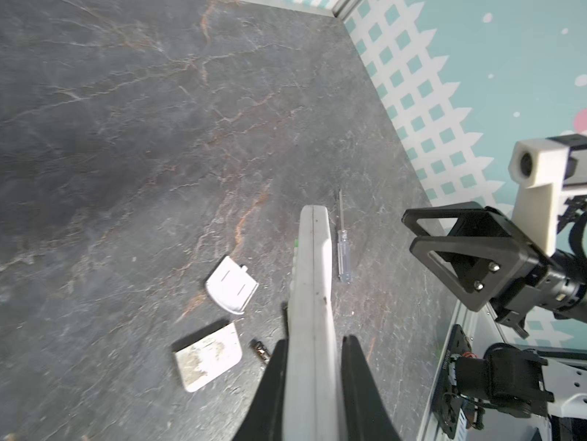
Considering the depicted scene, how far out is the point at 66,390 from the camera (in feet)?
0.642

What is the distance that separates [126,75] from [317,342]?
31.9cm

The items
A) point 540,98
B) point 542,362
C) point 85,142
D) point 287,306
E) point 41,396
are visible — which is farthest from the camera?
point 540,98

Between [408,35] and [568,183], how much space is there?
54.2 cm

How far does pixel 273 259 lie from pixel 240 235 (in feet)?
0.169

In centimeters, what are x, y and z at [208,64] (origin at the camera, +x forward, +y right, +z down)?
(33.2, -11.0, -19.3)

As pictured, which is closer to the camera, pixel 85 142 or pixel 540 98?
pixel 85 142

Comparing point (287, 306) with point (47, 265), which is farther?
point (287, 306)

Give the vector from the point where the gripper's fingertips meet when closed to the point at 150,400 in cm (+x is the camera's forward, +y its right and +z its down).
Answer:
(12.4, -12.4, 9.0)

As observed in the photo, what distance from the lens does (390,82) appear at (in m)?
0.617

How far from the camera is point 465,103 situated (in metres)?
0.527

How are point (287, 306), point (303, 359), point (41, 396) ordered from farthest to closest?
point (287, 306)
point (41, 396)
point (303, 359)

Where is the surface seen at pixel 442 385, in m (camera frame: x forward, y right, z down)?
(0.439, 0.276, 0.284)

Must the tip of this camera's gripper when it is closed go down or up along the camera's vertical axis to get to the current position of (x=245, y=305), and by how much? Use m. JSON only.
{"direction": "down", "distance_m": 0.040}

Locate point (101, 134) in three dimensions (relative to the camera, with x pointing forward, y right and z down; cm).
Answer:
(24.5, -17.8, -7.5)

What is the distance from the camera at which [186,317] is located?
24.7 centimetres

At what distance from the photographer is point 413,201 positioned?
57.2cm

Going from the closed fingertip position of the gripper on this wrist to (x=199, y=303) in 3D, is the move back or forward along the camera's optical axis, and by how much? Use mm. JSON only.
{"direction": "forward", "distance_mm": 161}

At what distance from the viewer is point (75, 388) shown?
0.198 metres

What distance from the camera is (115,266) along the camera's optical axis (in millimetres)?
227

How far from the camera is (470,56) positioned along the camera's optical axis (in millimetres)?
488

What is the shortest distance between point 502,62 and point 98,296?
2.383 ft

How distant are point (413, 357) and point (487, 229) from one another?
29.8 cm

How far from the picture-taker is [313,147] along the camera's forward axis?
0.410m

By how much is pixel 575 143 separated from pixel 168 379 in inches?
14.58

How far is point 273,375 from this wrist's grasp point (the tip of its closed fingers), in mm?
25

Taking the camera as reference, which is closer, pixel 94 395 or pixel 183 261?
pixel 94 395
